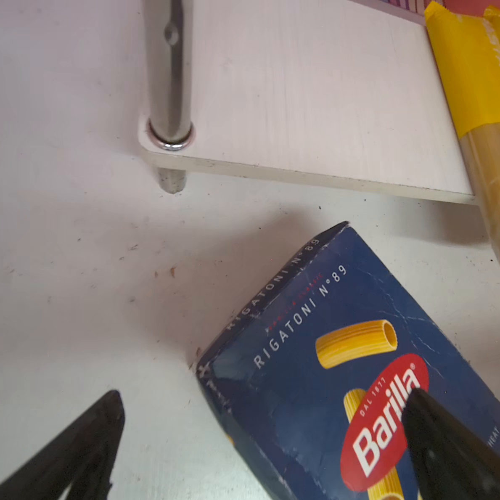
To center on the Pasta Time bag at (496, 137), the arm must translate right.
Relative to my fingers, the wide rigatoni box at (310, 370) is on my right.
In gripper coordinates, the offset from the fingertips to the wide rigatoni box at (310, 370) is 3.1 cm right, 5.1 cm down and 5.9 cm forward.
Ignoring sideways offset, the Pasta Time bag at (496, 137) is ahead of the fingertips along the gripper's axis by 20.5 cm.
